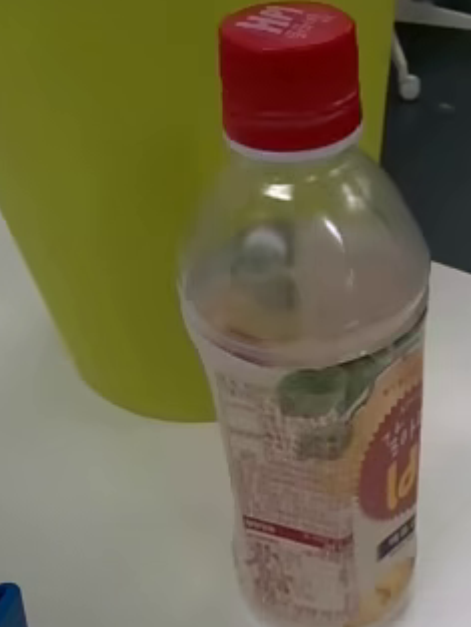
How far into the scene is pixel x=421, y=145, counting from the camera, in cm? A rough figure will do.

211 cm.

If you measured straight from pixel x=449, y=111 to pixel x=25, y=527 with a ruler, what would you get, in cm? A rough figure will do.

214 cm.

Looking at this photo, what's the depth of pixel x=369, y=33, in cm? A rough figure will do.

28 cm.

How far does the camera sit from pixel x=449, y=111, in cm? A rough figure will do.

224 cm.

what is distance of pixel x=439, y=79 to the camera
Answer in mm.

2415 mm.

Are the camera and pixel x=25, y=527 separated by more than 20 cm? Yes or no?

Yes.

